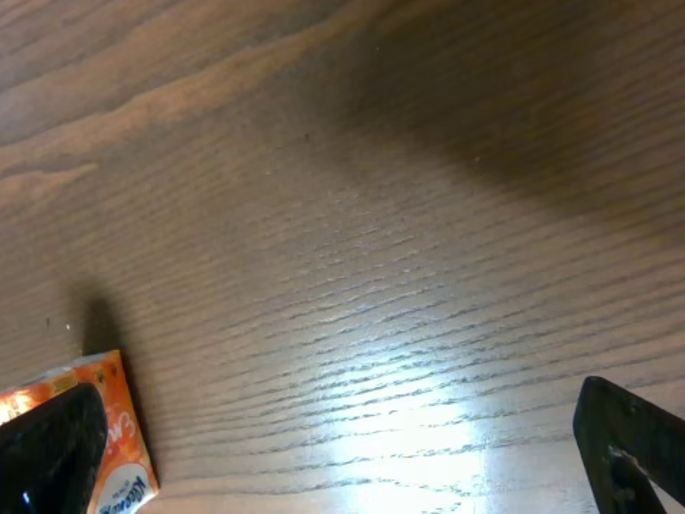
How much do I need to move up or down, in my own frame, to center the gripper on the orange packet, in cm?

11.1 cm down

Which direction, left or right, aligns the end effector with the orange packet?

left

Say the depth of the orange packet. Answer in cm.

20.6 cm

